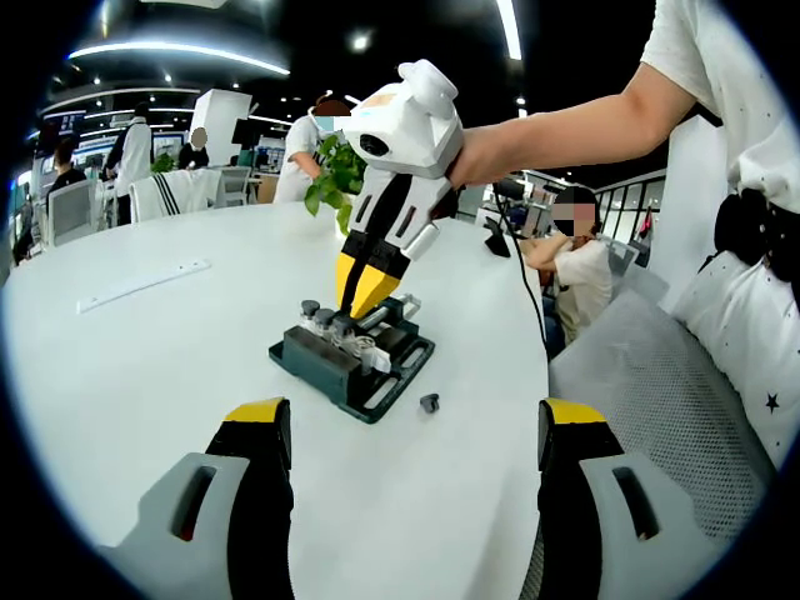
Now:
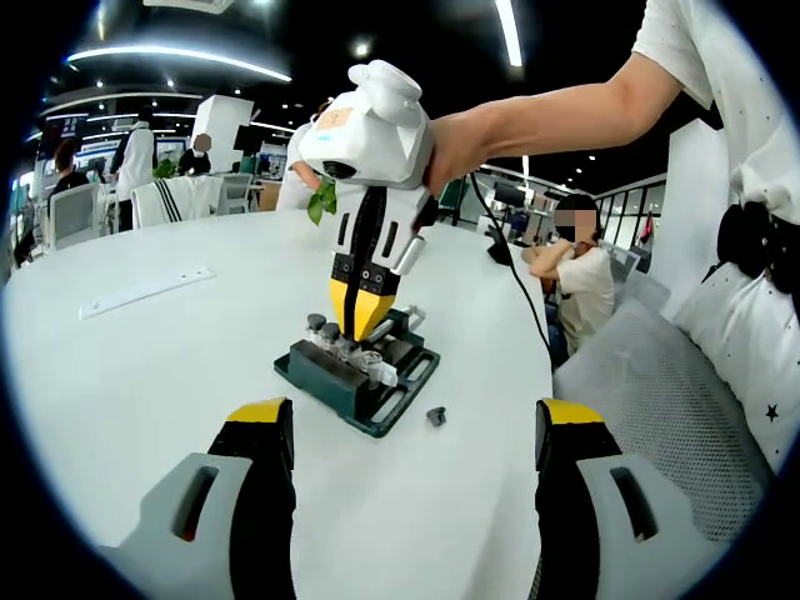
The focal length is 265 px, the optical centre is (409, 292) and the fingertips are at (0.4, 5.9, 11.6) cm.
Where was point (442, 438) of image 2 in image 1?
[436, 426]
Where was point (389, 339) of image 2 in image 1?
[383, 326]
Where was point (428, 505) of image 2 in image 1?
[421, 493]
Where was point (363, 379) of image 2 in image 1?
[355, 364]
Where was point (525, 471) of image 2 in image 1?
[526, 470]
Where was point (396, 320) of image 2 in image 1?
[391, 308]
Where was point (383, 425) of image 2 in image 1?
[376, 411]
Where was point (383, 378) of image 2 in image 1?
[376, 363]
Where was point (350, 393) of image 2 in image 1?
[343, 378]
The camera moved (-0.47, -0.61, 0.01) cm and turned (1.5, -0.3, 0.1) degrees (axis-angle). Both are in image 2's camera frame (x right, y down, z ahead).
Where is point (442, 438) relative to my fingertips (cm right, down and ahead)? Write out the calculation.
In image 1: (436, 426)
Lens distortion: too large to triangulate
Depth by eye ≈ 21.4 cm
Right of the camera ≈ 3.0 cm
Down from the camera ≈ 13.3 cm
From the fingertips = (right, down, depth) − fingertips = (3.0, 13.3, 21.4) − (0.4, 5.9, 11.6) = (2.6, 7.4, 9.8) cm
If I closed now, would that point be between the fingertips? no
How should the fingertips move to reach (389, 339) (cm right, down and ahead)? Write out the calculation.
In image 1: (383, 326)
Lens distortion: small
Corrected for the turn = (383, 326) rotated by (-1.5, 0.3, -0.1) degrees = (384, 333)
Shift in y = 333 − 339 = -6 px, too small to triangulate
Depth by eye ≈ 31.4 cm
Right of the camera = (x − centre x) × depth / focal length = (389 − 409) × 31.4 / 265 = -2.4 cm
Down from the camera = (y − centre y) × depth / focal length = (339 − 292) × 31.4 / 265 = 5.6 cm
From the fingertips = (right, down, depth) − fingertips = (-2.4, 5.6, 31.4) − (0.4, 5.9, 11.6) = (-2.8, -0.3, 19.8) cm
If I closed now, would that point be between the fingertips? no
